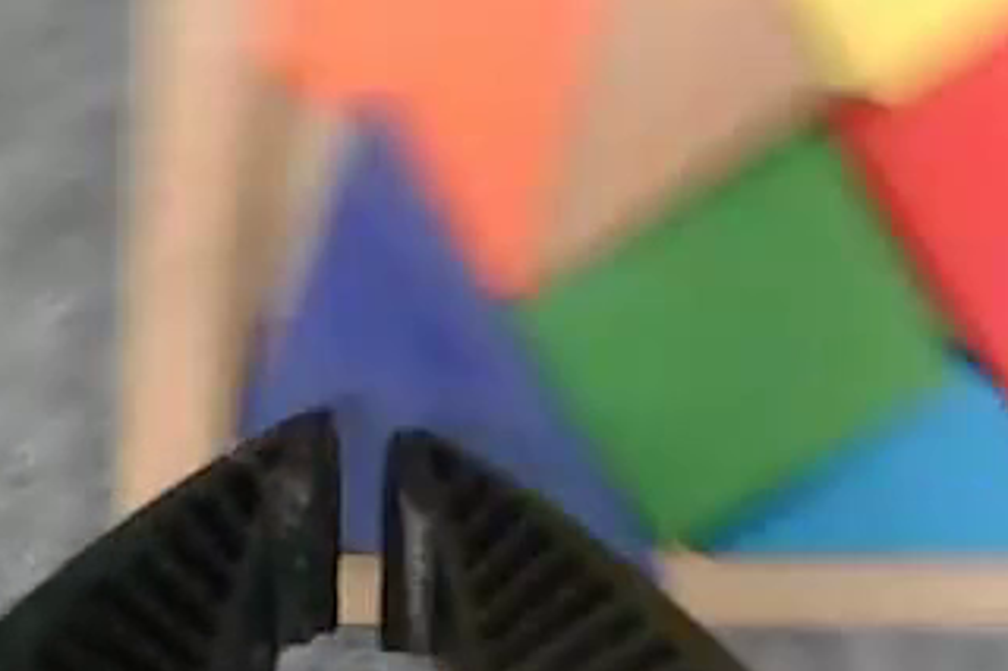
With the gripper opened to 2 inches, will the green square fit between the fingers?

Yes.

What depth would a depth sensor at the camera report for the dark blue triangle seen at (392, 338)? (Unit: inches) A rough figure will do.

Around 5 inches.

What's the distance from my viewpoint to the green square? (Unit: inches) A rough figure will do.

Around 6 inches.

